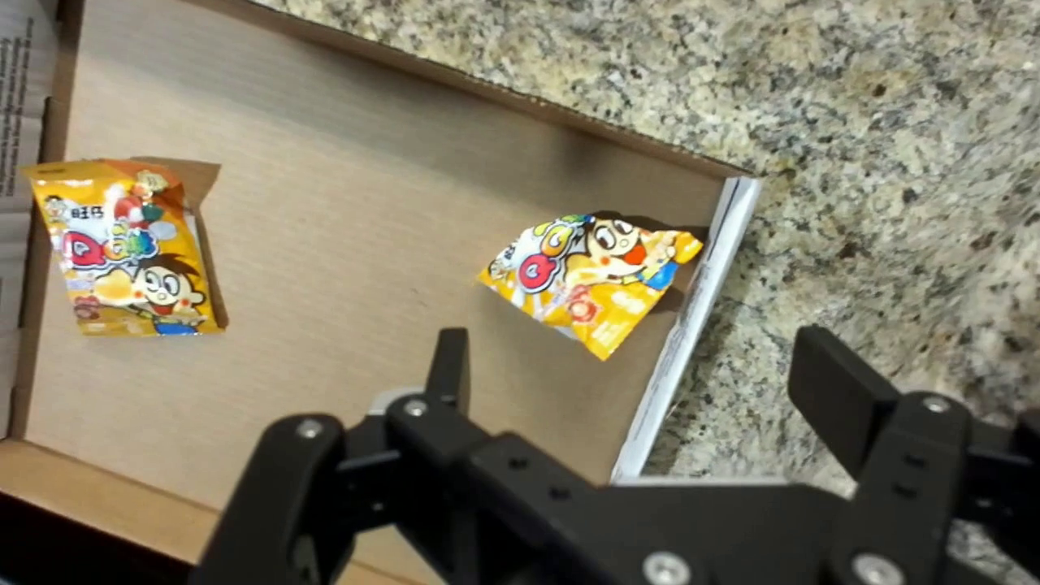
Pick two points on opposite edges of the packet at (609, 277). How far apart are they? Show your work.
Actual span ≈ 6.9 cm
Edges: (544, 223), (649, 310)
Span in pixels = √((649 − 544)² + (310 − 223)²) = 136 px
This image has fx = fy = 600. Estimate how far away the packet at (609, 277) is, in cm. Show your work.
Distance from the camera = focal length × actual span / span in pixels = 600 × 6.9 / 136 = 30.4 cm
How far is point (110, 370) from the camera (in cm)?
39.1
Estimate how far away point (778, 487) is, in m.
0.097
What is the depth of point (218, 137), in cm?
34.9
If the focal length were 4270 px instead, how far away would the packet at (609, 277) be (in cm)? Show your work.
Distance from the camera = focal length × actual span / span in pixels = 4270 × 6.9 / 136 = 216.6 cm
